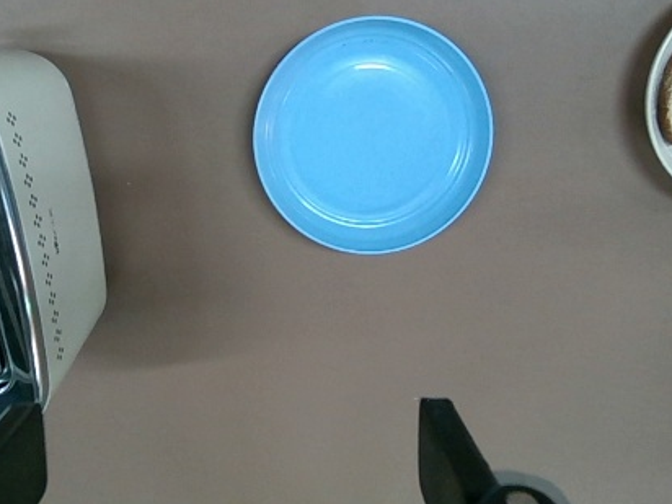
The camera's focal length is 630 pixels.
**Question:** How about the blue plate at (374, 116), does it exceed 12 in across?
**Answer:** No

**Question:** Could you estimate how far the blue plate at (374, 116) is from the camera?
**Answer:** 535 mm

